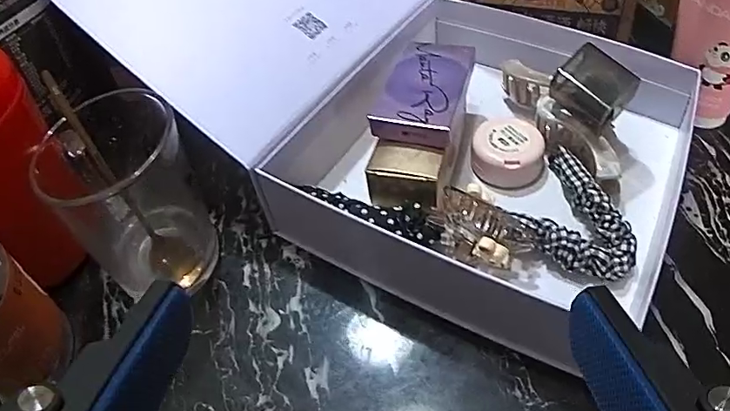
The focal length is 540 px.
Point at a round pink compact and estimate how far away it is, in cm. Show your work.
Position in the image: (509, 149)
Endpoints: (471, 152), (544, 152)
Size in pixels = 544 − 471 = 73 px
Physical size ≈ 4.8 cm
Depth = focal length × physical size ÷ size in pixels = 540 × 4.8 ÷ 73 = 35.5 cm
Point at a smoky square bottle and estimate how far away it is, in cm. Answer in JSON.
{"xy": [596, 84], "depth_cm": 30.5}
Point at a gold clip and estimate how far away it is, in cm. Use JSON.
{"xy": [478, 236], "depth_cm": 27.7}
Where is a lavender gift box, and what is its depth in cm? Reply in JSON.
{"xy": [448, 301], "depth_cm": 26.9}
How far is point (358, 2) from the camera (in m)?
0.389
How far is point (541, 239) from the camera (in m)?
0.288
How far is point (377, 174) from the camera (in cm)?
31.0
